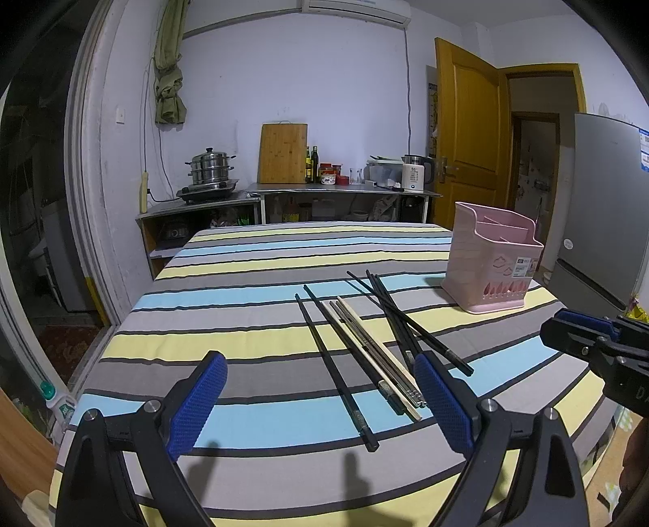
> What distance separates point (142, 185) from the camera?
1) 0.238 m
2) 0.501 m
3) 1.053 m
3
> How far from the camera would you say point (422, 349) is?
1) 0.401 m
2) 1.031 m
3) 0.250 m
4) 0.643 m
3
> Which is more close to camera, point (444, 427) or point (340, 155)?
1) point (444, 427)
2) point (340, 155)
1
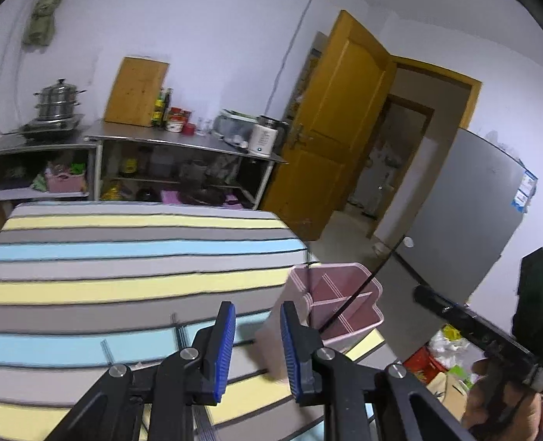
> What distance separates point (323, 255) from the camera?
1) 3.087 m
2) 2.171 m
2
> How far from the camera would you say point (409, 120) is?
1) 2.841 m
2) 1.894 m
1
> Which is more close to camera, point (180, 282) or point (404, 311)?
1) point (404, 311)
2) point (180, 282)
2
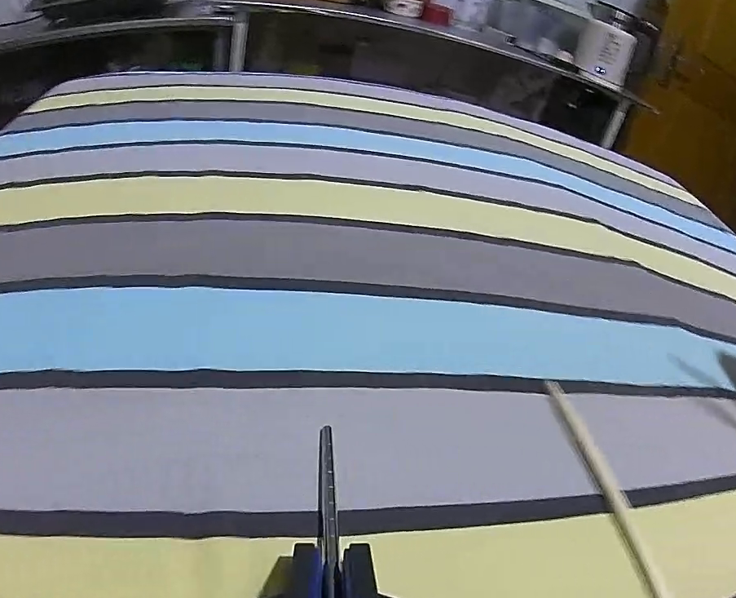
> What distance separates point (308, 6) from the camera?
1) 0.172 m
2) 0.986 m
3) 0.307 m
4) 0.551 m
2
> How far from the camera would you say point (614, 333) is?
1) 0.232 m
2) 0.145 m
1
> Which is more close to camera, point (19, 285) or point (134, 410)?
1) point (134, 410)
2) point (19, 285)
1
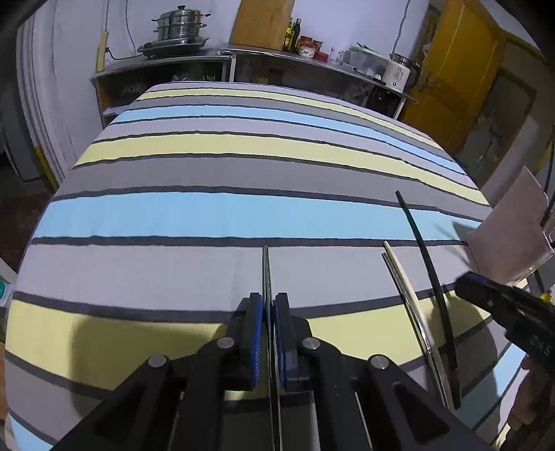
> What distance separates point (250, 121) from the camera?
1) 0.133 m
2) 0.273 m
2
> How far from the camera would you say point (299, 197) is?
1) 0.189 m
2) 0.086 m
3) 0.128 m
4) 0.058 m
1
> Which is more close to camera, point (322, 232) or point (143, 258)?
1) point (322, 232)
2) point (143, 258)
2
